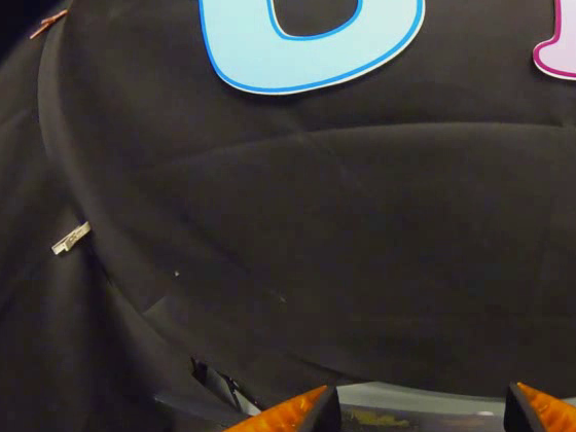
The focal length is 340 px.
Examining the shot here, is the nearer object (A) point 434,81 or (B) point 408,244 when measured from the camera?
(A) point 434,81

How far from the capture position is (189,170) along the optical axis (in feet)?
1.839

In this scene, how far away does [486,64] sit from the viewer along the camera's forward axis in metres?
0.292

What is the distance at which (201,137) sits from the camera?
51.4 centimetres

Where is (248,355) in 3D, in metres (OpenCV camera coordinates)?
(-0.144, 0.444, 0.912)

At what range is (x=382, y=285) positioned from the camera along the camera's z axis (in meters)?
0.527

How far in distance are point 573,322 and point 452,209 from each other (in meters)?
0.345

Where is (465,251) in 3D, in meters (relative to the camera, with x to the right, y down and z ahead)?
(0.246, 0.054, 0.421)

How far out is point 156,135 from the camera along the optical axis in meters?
0.551

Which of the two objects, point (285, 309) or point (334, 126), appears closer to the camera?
point (334, 126)

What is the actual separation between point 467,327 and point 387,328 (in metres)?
0.156

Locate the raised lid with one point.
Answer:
[419,420]

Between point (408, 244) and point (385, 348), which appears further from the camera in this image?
point (385, 348)

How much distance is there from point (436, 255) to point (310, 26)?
0.406m

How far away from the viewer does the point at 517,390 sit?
0.101 meters

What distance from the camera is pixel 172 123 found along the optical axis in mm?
524

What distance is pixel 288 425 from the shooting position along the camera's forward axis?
108mm

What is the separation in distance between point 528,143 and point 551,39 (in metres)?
0.154
